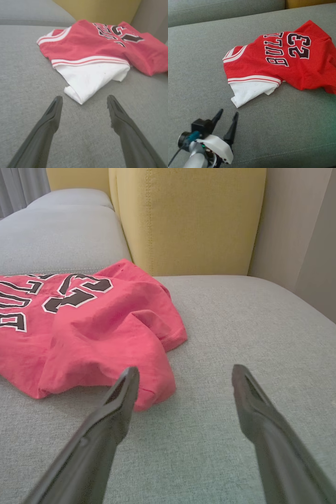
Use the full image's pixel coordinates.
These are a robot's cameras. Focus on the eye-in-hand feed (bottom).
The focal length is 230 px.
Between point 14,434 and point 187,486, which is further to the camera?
point 14,434

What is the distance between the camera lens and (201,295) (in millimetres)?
393

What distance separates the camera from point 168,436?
185 mm

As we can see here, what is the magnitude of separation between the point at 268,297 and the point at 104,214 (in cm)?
105.7

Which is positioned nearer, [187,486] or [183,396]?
[187,486]

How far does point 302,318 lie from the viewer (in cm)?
34.9

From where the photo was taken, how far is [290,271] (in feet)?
1.762

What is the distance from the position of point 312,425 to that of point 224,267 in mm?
514

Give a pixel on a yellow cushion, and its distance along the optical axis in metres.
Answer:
[187,220], 0.548 metres

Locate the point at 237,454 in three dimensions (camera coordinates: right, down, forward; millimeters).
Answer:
(56, 95, 175)

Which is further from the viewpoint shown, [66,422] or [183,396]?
[183,396]

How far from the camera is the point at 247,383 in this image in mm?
91

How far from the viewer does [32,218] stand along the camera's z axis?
995 mm

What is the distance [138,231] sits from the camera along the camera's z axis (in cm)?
60.8

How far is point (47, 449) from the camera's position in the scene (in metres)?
0.175

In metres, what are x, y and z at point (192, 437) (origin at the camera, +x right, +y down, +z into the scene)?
(0.020, 0.084, 0.185)

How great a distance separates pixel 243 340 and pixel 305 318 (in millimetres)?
139
